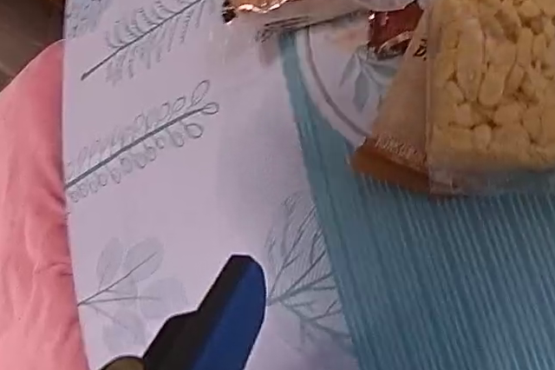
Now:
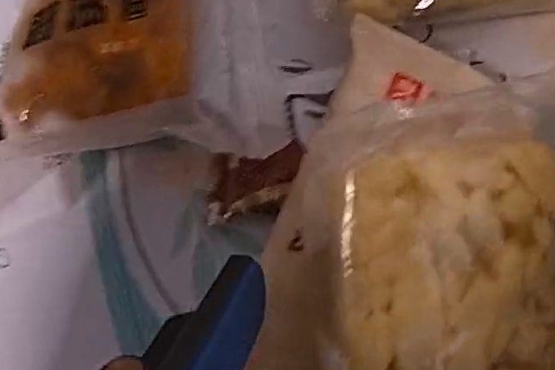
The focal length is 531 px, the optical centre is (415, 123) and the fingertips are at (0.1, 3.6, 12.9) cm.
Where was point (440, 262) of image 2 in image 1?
[484, 28]
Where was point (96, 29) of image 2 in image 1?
out of view
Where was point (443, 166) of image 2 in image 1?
out of view
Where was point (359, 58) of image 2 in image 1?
out of view
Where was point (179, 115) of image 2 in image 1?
out of view
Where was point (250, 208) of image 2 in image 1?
[392, 47]
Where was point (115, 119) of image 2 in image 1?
out of view
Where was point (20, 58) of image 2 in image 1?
out of view
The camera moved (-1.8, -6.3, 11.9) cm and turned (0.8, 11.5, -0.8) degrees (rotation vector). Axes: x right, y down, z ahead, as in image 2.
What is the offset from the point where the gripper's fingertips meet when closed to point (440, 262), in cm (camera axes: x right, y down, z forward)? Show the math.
Same point in image 1: (484, 28)
Lens distortion: small
Without the rotation = (484, 28) rotated by (-0.8, -11.5, 0.8) degrees = (378, 36)
Shift in y = 36 - 262 = -226 px
Pixels from centre = 36 - 123 = -87 px
Depth = (focal length * move down - pixels from centre * move ahead) / shift = (531 * (-6.3) - (-87) * 11.9) / (-226) = (-3345.3 - (-1035.3)) / (-226) = -2310 / (-226) = 10.2 cm
Right of the camera = (x - centre x) * depth / focal length = (440 - 415) * 10.2 / 531 = 0.5 cm
Down from the camera = (y - centre y) * depth / focal length = (262 - 123) * 10.2 / 531 = 2.7 cm
From the fingertips = (right, down, depth) - fingertips = (0.5, 2.7, 10.2) - (0.1, 3.6, 12.9) = (0.4, -0.9, -2.7) cm
Would closing now pinch that exact spot? maybe
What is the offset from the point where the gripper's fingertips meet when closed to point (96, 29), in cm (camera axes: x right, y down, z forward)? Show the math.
Same point in image 1: out of view, so can't triangulate
Depth ~ 13.8 cm
Right of the camera ~ -9.7 cm
Down from the camera ~ -2.9 cm
From the fingertips = (right, down, depth) - fingertips = (-9.7, -2.9, 13.8) - (0.1, 3.6, 12.9) = (-9.8, -6.5, 0.9) cm
Would closing now pinch that exact spot? no
